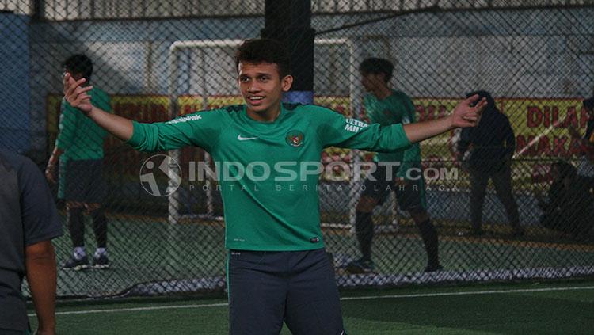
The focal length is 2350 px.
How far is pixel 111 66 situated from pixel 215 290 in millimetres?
12732

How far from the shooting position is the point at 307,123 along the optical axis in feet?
34.0

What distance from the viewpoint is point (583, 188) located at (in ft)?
71.4

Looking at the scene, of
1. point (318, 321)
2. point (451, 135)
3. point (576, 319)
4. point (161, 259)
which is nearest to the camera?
point (318, 321)

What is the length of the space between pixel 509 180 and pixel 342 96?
3021mm

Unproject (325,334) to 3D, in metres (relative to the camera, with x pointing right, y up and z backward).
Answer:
(0.12, -0.70, -9.91)

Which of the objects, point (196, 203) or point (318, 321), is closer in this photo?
point (318, 321)

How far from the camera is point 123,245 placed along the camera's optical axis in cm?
2370

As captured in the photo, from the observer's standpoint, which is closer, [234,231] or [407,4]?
[234,231]

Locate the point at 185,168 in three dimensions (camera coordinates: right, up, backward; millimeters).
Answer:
(-1263, -9, -26719)

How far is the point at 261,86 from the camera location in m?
10.2

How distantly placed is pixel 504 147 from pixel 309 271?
11250 millimetres

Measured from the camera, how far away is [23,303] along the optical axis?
7.51 m

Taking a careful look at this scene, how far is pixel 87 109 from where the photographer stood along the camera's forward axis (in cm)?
973

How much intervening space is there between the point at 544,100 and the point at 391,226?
2057 millimetres

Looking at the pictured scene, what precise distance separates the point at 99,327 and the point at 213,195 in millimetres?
12066

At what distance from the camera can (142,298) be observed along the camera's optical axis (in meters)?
17.7

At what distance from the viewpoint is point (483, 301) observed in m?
17.6

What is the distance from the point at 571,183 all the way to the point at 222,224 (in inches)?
206

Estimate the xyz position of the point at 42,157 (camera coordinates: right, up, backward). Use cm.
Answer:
(-304, 11, -2811)

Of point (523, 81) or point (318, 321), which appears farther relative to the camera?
point (523, 81)

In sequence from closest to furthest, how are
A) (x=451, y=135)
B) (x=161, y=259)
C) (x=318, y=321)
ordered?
(x=318, y=321), (x=161, y=259), (x=451, y=135)

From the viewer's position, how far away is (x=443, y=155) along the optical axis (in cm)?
2492
